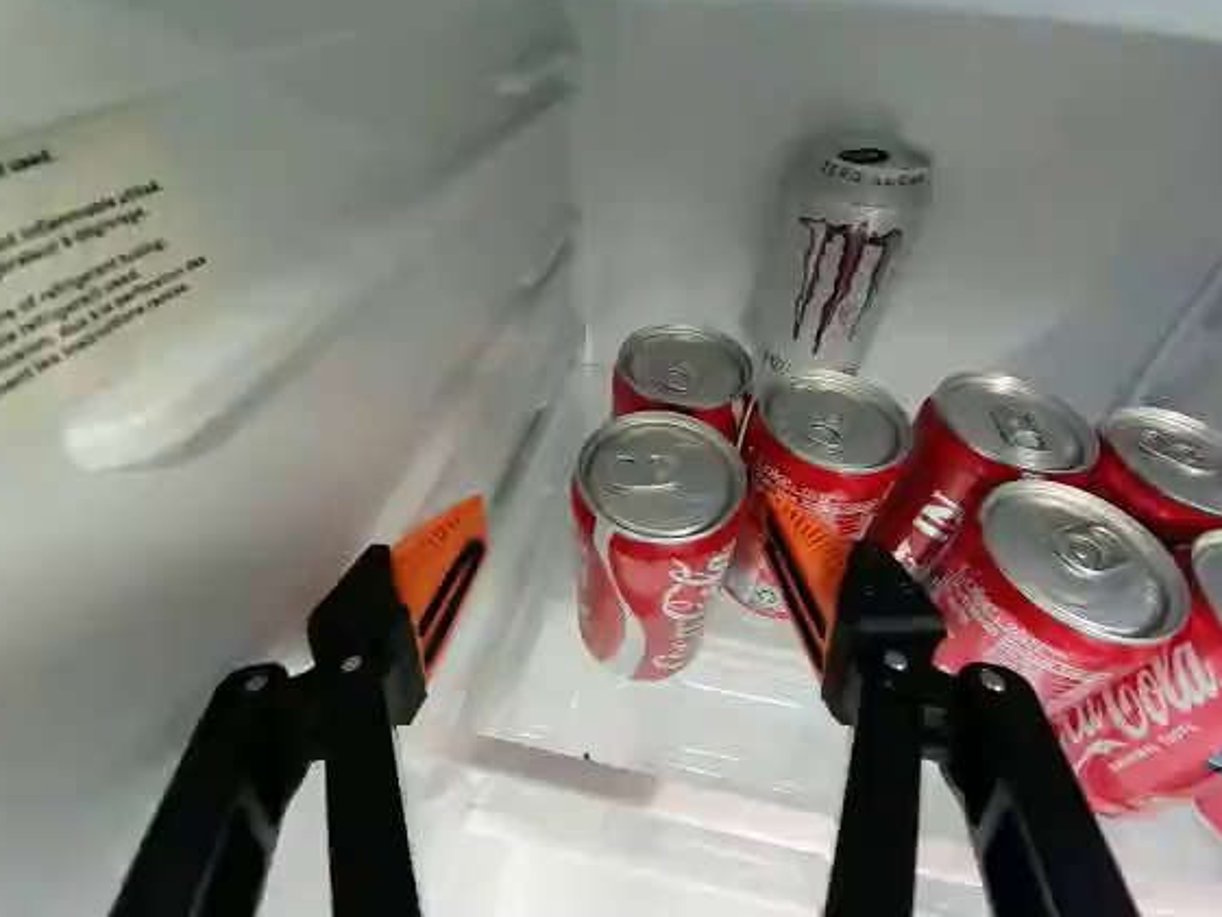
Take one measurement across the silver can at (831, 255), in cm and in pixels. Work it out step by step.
Physical span ~ 6.2 cm
Opposite edges: (776, 233), (889, 278)
Apparent span = sqrt((889 - 776)**2 + (278 - 233)**2) = 122 px
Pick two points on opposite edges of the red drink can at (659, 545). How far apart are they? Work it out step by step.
Physical span ~ 4.7 cm
Opposite edges: (580, 545), (732, 545)
Apparent span = 732 - 580 = 152 px
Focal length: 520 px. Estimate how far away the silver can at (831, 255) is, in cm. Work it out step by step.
Distance from the camera = focal length * physical span / apparent span = 520 * 6.2 / 122 = 26.4 cm
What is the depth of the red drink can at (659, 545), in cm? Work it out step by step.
Distance from the camera = focal length * physical span / apparent span = 520 * 4.7 / 152 = 16.1 cm
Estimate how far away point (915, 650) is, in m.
0.12
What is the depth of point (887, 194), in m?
0.24
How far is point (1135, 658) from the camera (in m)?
0.13
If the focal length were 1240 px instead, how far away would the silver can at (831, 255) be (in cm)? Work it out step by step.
Distance from the camera = focal length * physical span / apparent span = 1240 * 6.2 / 122 = 63.0 cm
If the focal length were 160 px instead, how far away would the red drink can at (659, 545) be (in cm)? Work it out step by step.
Distance from the camera = focal length * physical span / apparent span = 160 * 4.7 / 152 = 4.9 cm
